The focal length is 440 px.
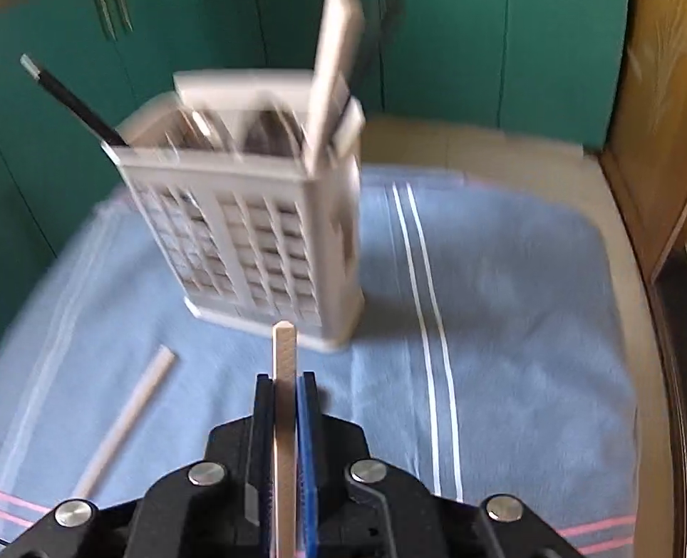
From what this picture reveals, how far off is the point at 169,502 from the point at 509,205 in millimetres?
394

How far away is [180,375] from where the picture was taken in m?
0.300

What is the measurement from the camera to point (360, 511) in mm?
75

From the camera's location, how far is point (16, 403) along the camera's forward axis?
274 mm

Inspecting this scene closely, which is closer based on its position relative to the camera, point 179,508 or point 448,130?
point 179,508

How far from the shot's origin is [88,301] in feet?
1.149

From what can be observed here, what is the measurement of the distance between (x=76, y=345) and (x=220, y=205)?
0.202 metres

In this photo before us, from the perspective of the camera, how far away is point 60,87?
18.5 centimetres

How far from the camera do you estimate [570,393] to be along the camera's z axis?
0.272 meters

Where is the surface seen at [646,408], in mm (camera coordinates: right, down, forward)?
(674, 278, 765)

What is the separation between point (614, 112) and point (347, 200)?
4.932ft

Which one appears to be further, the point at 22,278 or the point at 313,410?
the point at 22,278

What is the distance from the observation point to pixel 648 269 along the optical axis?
0.990 metres

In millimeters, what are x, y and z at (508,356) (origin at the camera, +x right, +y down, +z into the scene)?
(119, 55, 296)

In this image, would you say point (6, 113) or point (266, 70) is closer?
point (6, 113)

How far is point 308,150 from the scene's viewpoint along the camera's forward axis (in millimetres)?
184

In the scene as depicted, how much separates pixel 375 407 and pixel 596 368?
169 millimetres

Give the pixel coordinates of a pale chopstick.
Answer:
(283,527)
